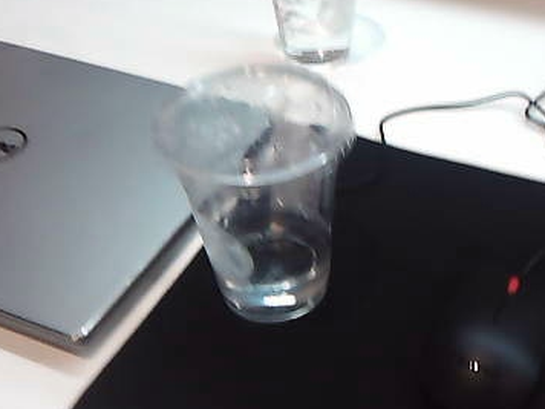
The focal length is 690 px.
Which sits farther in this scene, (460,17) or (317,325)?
(460,17)

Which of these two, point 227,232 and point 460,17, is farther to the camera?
point 460,17

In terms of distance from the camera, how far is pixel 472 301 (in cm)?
37.1

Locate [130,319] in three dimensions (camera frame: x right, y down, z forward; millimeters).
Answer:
(-81, 67, 418)

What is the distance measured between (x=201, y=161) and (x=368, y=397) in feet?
0.49

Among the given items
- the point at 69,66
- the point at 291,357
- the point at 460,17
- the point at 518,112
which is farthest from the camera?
the point at 460,17

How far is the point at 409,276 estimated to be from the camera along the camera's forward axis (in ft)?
1.37

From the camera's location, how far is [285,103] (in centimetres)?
35.1

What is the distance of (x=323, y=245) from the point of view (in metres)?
0.38

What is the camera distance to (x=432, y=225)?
44.8cm

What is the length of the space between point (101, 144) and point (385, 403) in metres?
0.28

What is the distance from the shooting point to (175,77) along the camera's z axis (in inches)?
24.22

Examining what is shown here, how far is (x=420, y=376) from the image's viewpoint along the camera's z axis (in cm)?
36.1

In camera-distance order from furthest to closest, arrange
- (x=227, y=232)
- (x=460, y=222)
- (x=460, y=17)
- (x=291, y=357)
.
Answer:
(x=460, y=17), (x=460, y=222), (x=291, y=357), (x=227, y=232)

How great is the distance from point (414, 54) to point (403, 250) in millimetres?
249

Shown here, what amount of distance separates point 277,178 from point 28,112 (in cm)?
30.7

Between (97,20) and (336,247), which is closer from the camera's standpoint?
(336,247)

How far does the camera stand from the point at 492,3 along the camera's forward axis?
67.5 centimetres

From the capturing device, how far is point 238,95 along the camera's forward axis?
359mm

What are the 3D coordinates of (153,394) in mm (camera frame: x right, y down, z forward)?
(-61, 99, 375)

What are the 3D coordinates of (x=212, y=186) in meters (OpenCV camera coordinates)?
(-0.027, -0.008, 0.322)

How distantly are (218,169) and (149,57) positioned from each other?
13.89 inches

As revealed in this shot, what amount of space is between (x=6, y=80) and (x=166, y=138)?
0.31m
